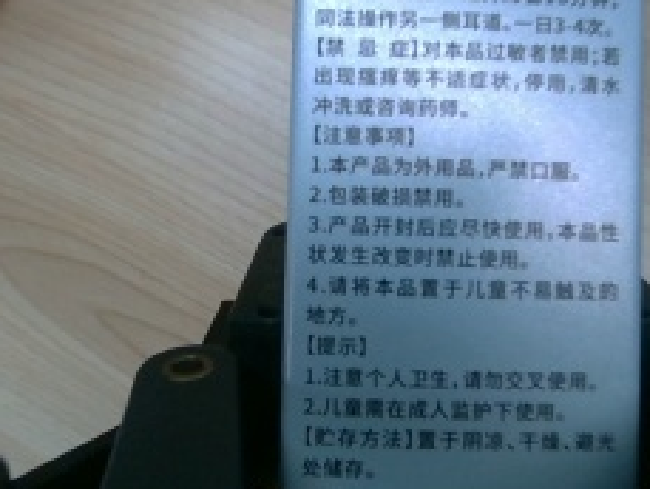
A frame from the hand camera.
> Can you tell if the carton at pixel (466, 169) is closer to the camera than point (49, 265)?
yes
